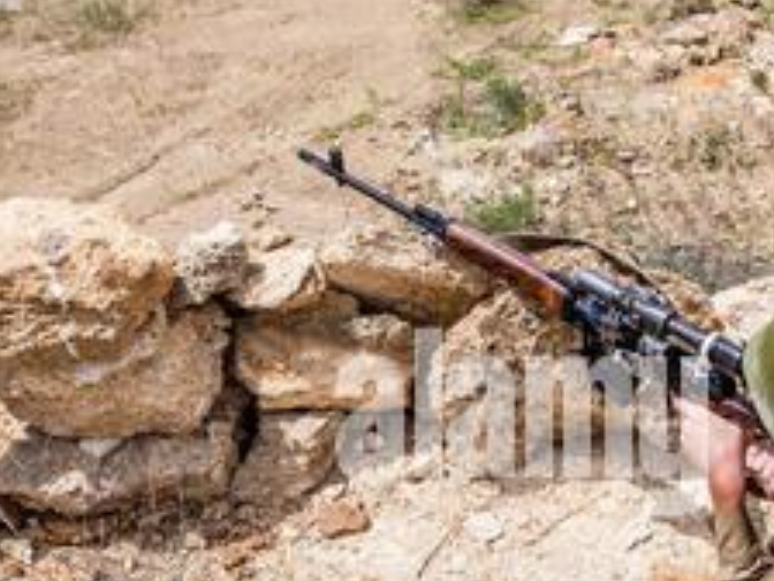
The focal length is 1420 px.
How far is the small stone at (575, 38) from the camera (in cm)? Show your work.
Edges: (556, 38), (599, 34)
Real size ≈ 23.9 cm
Size in pixels = √((599 − 556)² + (38 − 34)²) = 43 px
Depth = focal length × real size / size in pixels = 1420 × 23.9 / 43 = 789.3 cm
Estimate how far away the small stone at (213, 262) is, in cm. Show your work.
Edges: (212, 225), (212, 300)
Real size ≈ 21.0 cm
Size in pixels = 300 − 225 = 75 px
Depth = focal length × real size / size in pixels = 1420 × 21.0 / 75 = 397.6 cm
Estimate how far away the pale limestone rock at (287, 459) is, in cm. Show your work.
Edges: (238, 465), (336, 465)
Real size ≈ 29.6 cm
Size in pixels = 336 − 238 = 98 px
Depth = focal length × real size / size in pixels = 1420 × 29.6 / 98 = 428.9 cm
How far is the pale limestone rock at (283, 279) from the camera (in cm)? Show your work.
Edges: (227, 297), (324, 272)
Real size ≈ 29.1 cm
Size in pixels = √((324 − 227)² + (297 − 272)²) = 100 px
Depth = focal length × real size / size in pixels = 1420 × 29.1 / 100 = 413.2 cm
